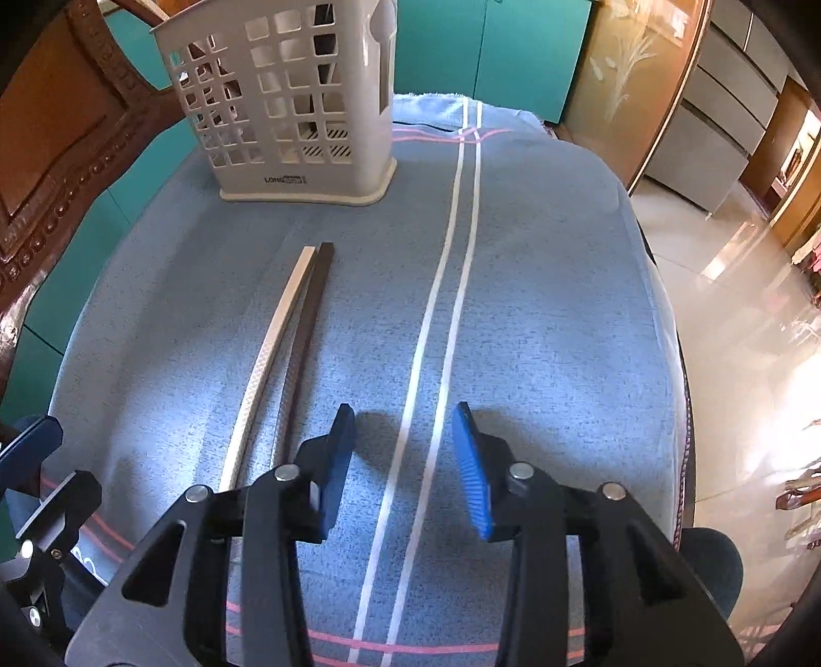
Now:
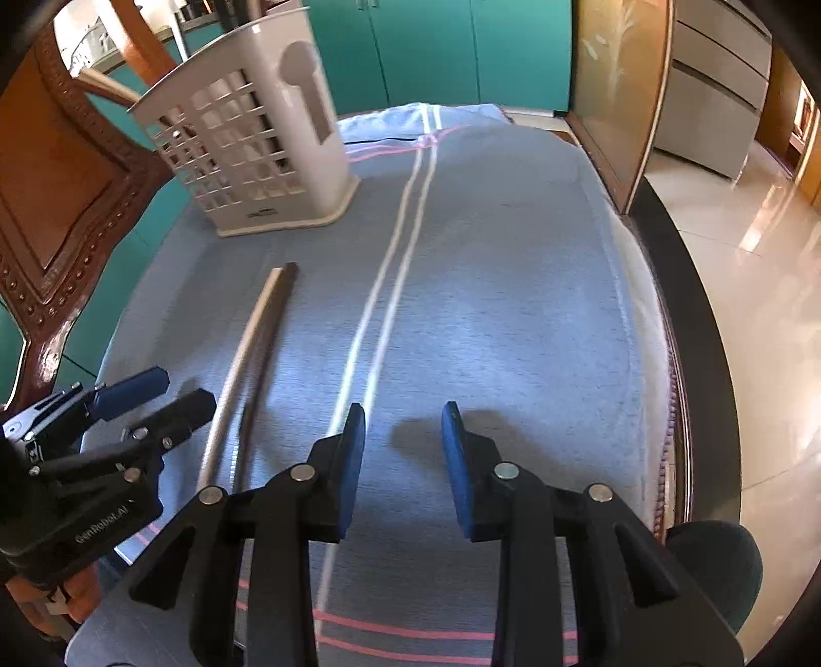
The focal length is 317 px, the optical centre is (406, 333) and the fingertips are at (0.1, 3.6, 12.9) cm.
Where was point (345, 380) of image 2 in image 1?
[411, 390]
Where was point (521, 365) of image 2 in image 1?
[585, 383]
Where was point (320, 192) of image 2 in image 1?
[368, 167]
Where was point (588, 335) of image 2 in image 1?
[636, 359]
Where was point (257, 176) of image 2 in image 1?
[297, 135]
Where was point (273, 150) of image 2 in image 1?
[327, 109]
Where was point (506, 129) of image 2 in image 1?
[549, 141]
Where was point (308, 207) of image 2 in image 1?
[348, 181]
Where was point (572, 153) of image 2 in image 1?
[611, 177]
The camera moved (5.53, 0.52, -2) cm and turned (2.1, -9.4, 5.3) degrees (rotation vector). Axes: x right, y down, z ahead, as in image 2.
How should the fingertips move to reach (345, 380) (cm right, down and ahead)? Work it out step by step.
Match in image 1: (411, 390)
Lens distortion: small
Corrected for the turn = (411, 390) rotated by (-2.1, 9.4, -5.3) degrees = (470, 400)
Disparity in x = 470 - 345 = 125 px
Pixels from centre = 470 - 406 = 64 px
Depth = (focal length · move right - pixels from centre · move ahead) / disparity = (317 · 5.53 - 64 · (-2)) / 125 = (1753.01 - (-128)) / 125 = 1881.01 / 125 = 15.0 cm
Right of the camera = (x - centre x) · depth / focal length = (345 - 406) · 15.0 / 317 = -2.9 cm
Down from the camera = (y - centre y) · depth / focal length = (380 - 333) · 15.0 / 317 = 2.2 cm
From the fingertips = (right, down, depth) - fingertips = (-2.9, 2.2, 15.0) - (0.1, 3.6, 12.9) = (-3.0, -1.4, 2.1) cm
Would closing now pinch that exact spot? no
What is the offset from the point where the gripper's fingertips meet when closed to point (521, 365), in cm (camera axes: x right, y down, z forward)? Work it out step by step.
Match in image 1: (585, 383)
Lens distortion: too large to triangulate
Estimated depth ≈ 13.4 cm
Right of the camera ≈ 5.1 cm
Down from the camera ≈ 1.4 cm
From the fingertips = (right, down, depth) - fingertips = (5.1, 1.4, 13.4) - (0.1, 3.6, 12.9) = (5.0, -2.2, 0.5) cm
Would closing now pinch that exact spot? no
